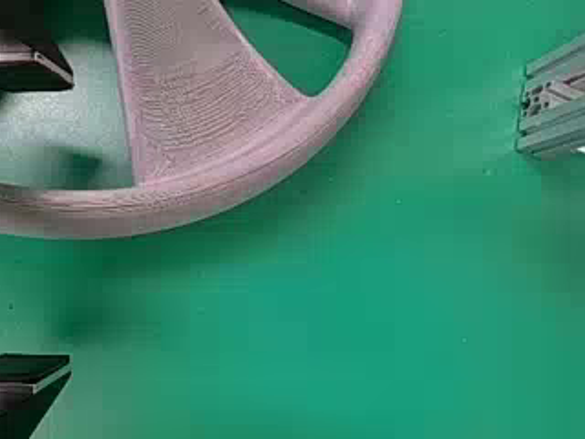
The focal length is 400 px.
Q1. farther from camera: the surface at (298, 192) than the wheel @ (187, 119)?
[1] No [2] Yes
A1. 2

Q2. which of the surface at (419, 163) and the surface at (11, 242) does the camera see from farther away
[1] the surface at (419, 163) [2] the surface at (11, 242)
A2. 1

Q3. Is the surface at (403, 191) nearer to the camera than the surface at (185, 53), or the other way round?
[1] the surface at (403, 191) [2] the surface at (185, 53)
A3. 2

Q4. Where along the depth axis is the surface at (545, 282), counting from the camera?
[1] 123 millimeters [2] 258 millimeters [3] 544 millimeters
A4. 2

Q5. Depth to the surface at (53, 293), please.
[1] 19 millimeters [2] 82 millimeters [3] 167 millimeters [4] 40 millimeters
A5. 3

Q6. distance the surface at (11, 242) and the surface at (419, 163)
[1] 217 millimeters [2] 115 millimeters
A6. 1

